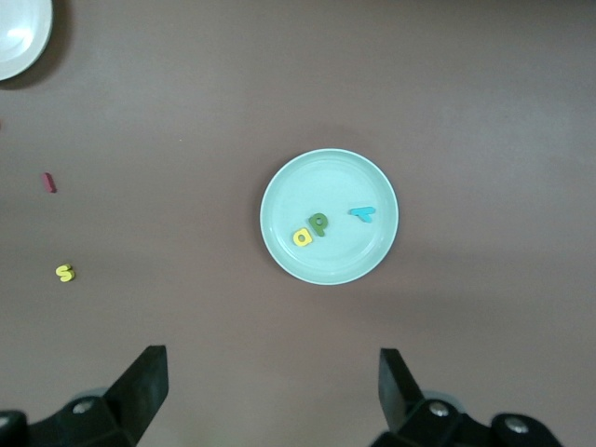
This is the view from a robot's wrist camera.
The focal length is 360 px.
Query: From the fingertips, how far forward (along the gripper axis) is the blue plate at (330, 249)?
Result: 38.2cm
Query: Lateral offset direction of the blue plate relative to the TCP: left or right?
Result: Right
